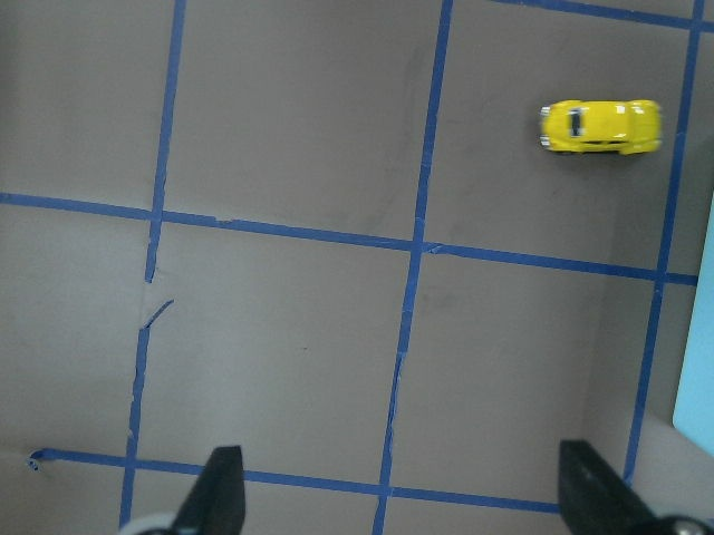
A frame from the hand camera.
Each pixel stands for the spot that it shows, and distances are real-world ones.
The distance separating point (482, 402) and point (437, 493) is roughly 9.9 cm.
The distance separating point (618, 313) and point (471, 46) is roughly 28.9 cm.
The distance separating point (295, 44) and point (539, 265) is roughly 30.8 cm.
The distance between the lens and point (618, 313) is 49.8 cm.
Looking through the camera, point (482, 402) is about 50.0 cm away.
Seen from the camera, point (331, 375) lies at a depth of 49.6 cm.
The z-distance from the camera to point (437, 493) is 50.5 cm.
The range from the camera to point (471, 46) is 48.0 cm.
